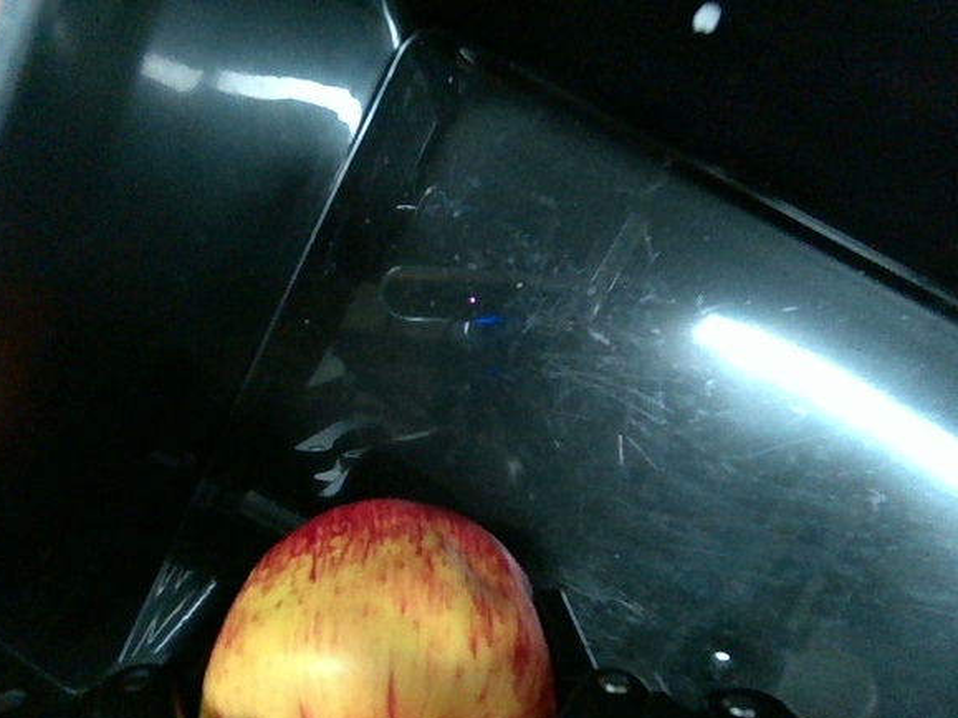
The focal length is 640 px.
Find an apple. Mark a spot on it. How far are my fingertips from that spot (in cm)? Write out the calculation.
Where the fingertips would meet: pixel (393, 646), depth: about 16.4 cm
Apple: pixel (379, 665), depth: about 10.5 cm
Forward = object depth - fingertip depth = 10.5 - 16.4 = -5.9 cm
Right of the fingertips: about 0.1 cm
Down from the fingertips: about -1.9 cm
Straight-line distance = sqrt(forward^2 + right^2 + down^2) = sqrt((-5.9)^2 + 0.1^2 + (-1.9)^2) = 6.2 cm
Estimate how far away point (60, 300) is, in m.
0.093
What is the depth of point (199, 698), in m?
0.132
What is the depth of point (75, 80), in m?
0.075
